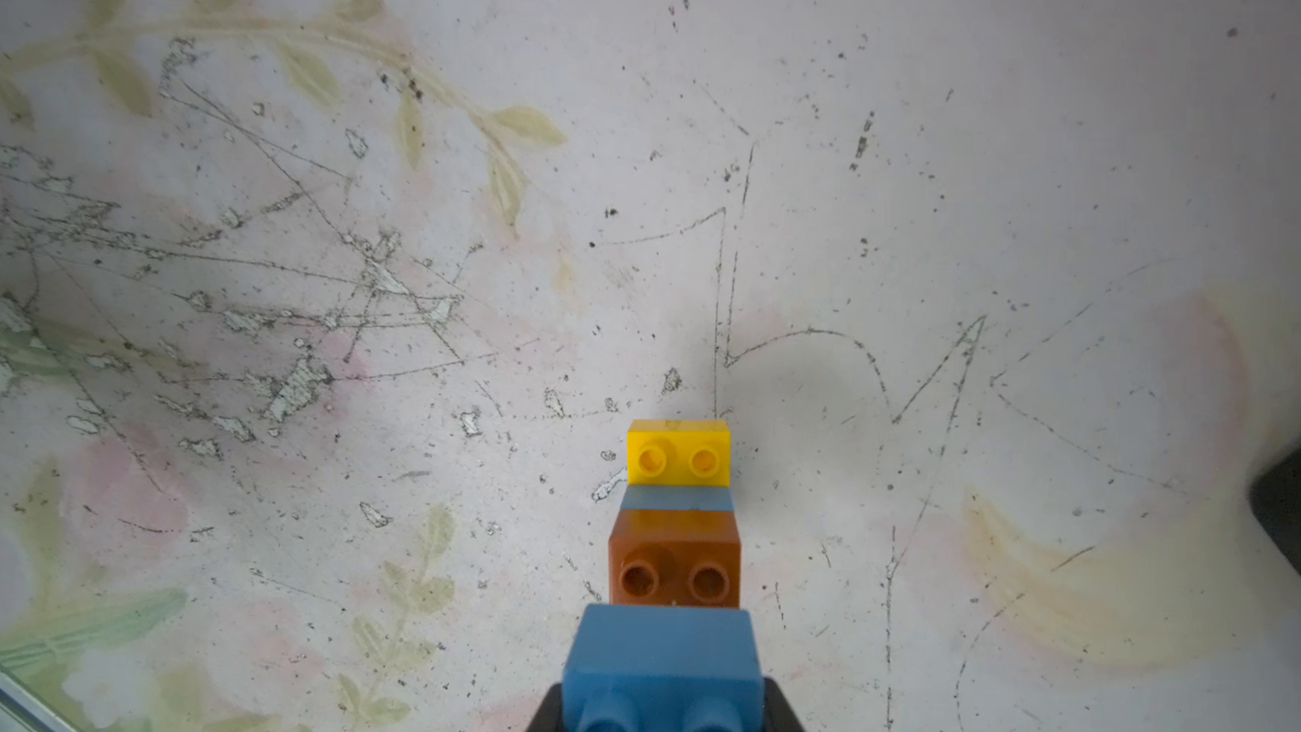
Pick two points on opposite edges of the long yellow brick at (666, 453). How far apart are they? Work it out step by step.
Actual span ≈ 3.2 cm
Opposite edges: (627, 453), (730, 454)
Span in the image = √((730 - 627)² + (454 - 453)²) = 103 px
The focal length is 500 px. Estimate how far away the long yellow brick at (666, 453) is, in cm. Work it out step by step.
Depth = focal length · actual span / span in the image = 500 · 3.2 / 103 = 15.5 cm
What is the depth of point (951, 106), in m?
0.183
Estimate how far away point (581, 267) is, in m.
0.202
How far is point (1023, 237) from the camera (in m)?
0.189
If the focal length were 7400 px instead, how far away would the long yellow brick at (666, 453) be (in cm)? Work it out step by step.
Depth = focal length · actual span / span in the image = 7400 · 3.2 / 103 = 229.9 cm
